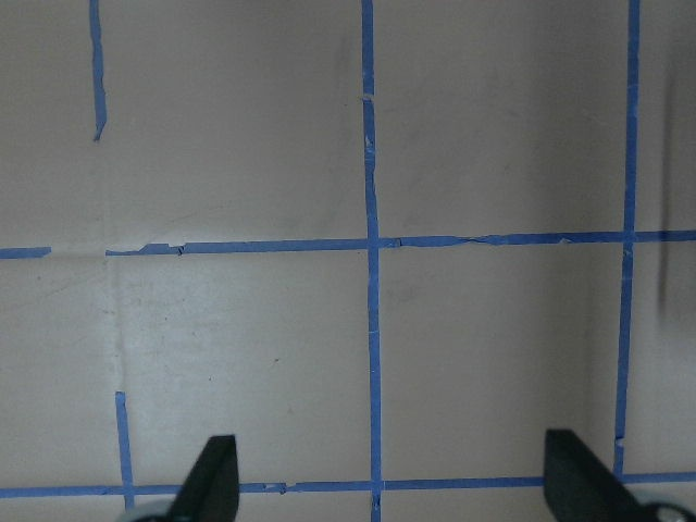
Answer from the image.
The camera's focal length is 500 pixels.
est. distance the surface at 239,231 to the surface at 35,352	0.231 m
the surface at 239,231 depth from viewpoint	0.466 m
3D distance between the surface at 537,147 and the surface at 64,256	0.449 m
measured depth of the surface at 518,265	0.469 m
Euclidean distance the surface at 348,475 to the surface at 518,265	0.262 m
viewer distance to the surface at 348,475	0.493 m
